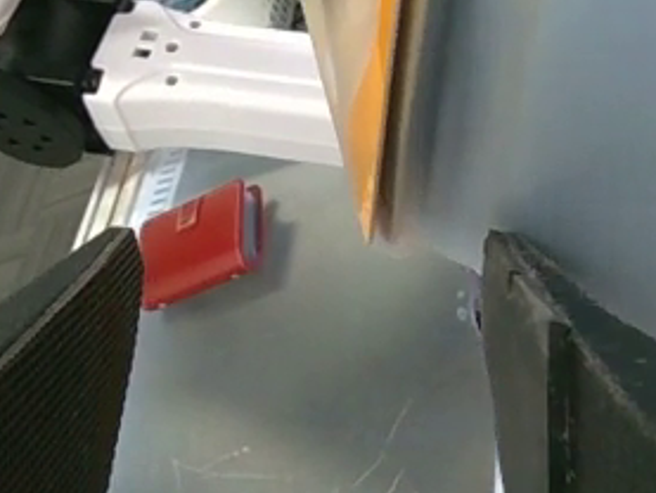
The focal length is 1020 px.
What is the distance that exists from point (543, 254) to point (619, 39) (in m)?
0.048

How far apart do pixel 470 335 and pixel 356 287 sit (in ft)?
0.345

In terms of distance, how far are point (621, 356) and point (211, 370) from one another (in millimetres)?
633

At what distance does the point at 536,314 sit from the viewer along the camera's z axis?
0.366 feet

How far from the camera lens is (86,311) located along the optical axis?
12.0 cm

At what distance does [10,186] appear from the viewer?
3017 mm

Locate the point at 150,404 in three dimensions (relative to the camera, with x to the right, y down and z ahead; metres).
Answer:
(-0.124, 0.109, 0.741)

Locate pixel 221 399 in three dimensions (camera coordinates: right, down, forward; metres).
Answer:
(-0.070, 0.099, 0.696)

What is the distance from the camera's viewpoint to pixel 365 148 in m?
0.144

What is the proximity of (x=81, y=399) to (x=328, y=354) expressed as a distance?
0.535m

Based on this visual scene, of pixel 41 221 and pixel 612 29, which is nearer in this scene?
pixel 612 29

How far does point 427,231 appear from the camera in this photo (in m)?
0.159

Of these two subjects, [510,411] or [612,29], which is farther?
[510,411]

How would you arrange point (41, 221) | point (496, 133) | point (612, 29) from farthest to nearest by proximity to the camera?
point (41, 221), point (496, 133), point (612, 29)

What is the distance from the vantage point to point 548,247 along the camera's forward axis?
140mm

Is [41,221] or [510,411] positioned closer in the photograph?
[510,411]

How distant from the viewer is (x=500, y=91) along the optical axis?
11.9 centimetres

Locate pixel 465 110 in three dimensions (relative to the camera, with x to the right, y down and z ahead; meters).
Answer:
(0.017, -0.017, 0.127)

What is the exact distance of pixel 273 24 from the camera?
78.4 centimetres

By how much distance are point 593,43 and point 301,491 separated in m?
0.534

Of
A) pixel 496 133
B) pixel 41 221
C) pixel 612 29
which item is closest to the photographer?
pixel 612 29

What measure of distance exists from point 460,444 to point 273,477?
0.131 metres

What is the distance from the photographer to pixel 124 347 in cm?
14.2
